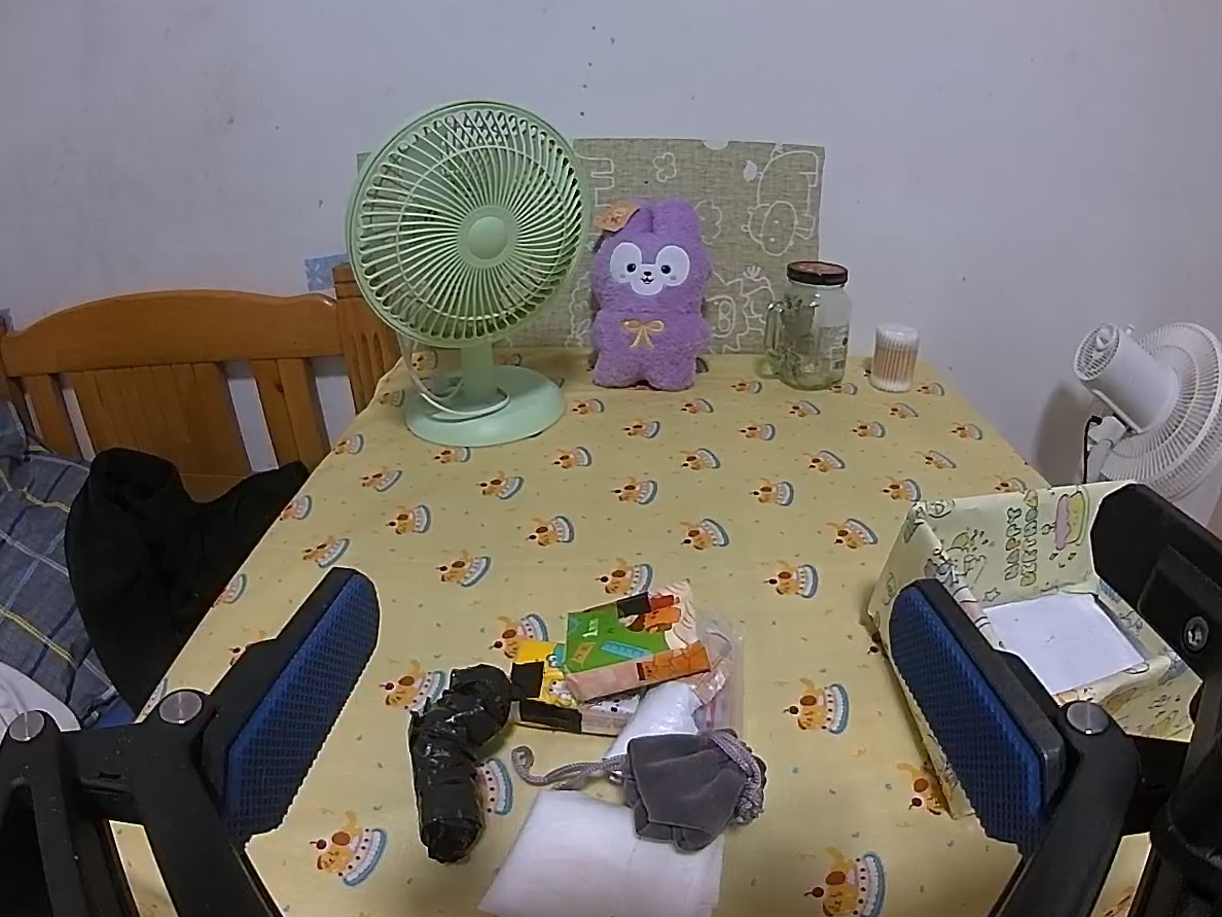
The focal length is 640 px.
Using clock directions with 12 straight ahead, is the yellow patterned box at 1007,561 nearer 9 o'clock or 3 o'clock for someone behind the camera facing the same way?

3 o'clock

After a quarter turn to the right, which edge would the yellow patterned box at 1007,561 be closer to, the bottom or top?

bottom

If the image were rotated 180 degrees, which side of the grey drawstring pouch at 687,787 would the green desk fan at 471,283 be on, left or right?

right

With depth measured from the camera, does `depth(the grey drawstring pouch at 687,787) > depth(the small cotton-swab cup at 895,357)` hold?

no

